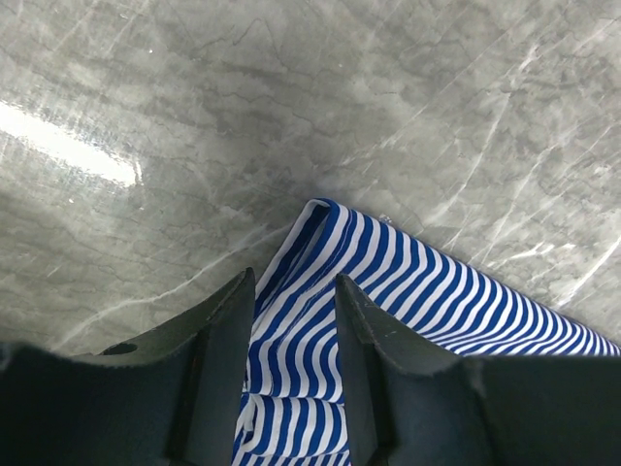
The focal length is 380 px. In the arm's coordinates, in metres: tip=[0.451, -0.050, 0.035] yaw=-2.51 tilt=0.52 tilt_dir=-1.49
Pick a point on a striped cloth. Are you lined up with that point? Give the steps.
Striped cloth: pixel (292, 417)
Where the gripper would land: (286, 264)
Error right in the image ≈ -0.003 m
Error up in the image ≈ -0.070 m
Image right, in the arm's axes = (cos(yaw), sin(yaw)) = (cos(-2.51), sin(-2.51)) = (-0.807, -0.590)
Image up, in the arm's axes = (-sin(yaw), cos(yaw)) = (0.590, -0.807)
Move = error right × image right + error up × image up = -0.003 × (-0.807, -0.590) + (-0.070) × (0.590, -0.807) = (-0.039, 0.058) m
Goal = tip + move = (0.451, -0.050) + (-0.039, 0.058) = (0.412, 0.008) m
Distance to move = √((-0.039)² + 0.058²) = 0.070 m
Lined up (within 0.02 m)? 0.070 ≥ 0.02, so no
